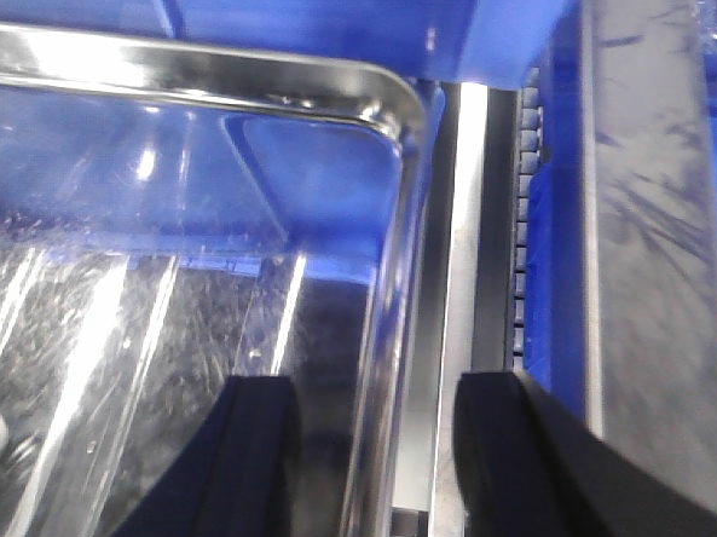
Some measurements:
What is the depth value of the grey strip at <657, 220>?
It's roughly 19.5 cm from the lens.
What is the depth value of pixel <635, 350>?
It's roughly 18.9 cm from the lens.
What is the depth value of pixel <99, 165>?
It's roughly 29.3 cm from the lens.
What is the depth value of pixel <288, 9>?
It's roughly 21.1 cm from the lens.
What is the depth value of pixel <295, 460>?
It's roughly 11.1 cm from the lens.
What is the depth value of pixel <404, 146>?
It's roughly 22.1 cm from the lens.
